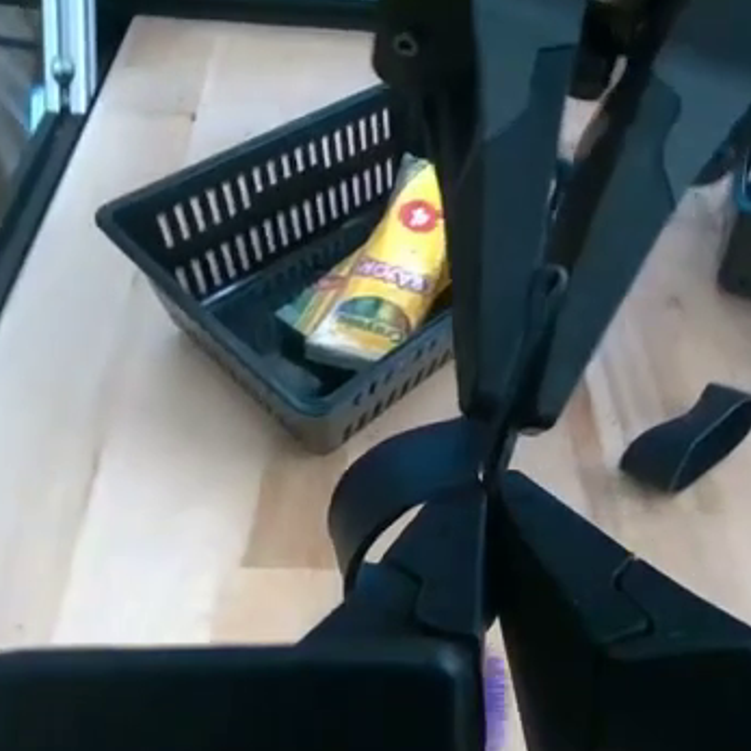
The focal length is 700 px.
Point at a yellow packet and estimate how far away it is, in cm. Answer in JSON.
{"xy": [358, 319], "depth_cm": 24.4}
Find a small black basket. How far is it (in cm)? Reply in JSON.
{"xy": [236, 230], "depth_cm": 27.2}
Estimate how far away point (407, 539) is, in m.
0.08
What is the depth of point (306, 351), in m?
0.25
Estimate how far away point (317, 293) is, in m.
0.27
